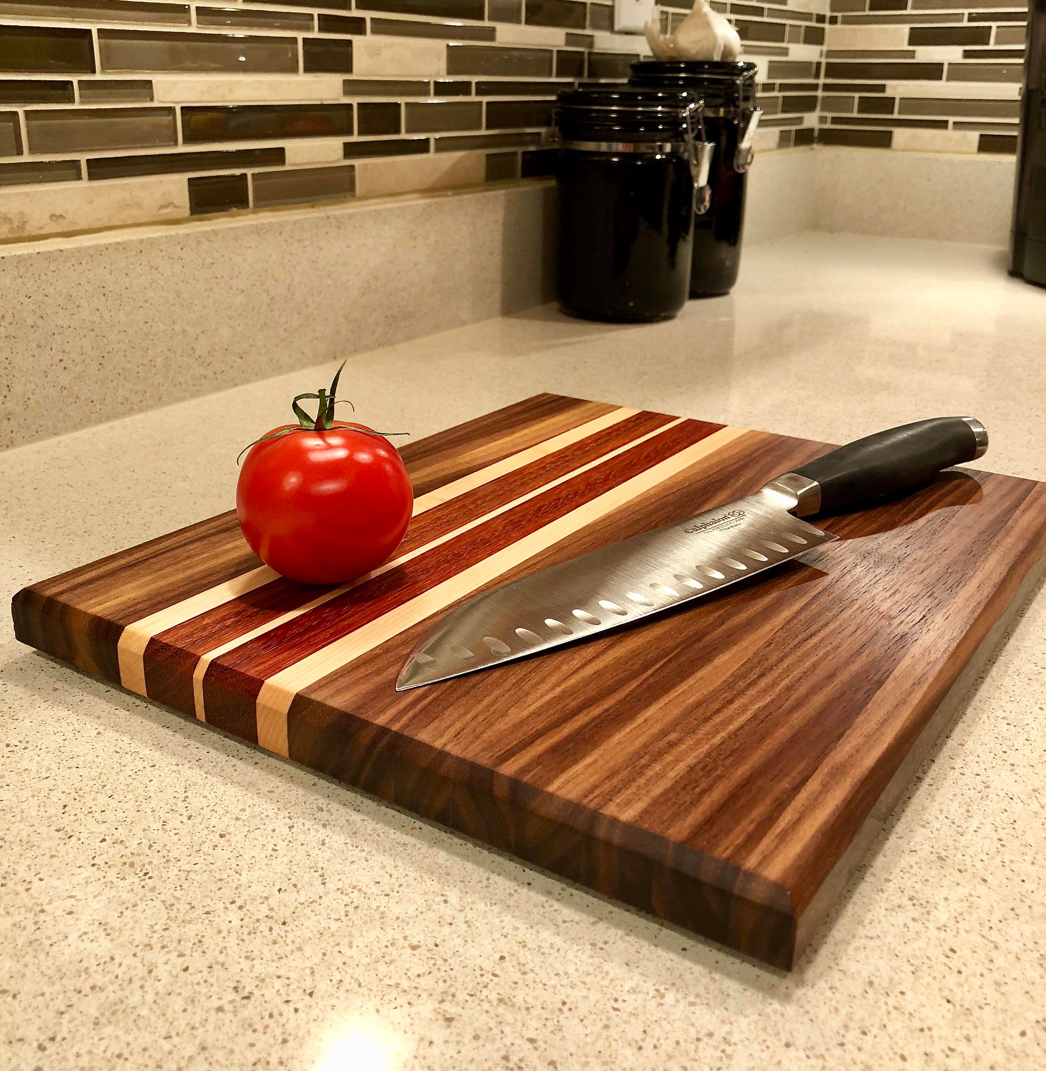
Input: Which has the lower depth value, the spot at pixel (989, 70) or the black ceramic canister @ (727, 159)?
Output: black ceramic canister @ (727, 159)
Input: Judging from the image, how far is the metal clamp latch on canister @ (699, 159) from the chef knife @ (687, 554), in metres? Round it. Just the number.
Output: 0.64
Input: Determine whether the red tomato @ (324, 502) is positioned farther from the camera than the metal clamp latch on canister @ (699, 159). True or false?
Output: False.
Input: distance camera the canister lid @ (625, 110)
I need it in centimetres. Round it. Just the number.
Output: 130
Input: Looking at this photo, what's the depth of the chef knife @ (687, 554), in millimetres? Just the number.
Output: 782
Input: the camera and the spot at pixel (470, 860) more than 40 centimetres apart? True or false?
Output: True.
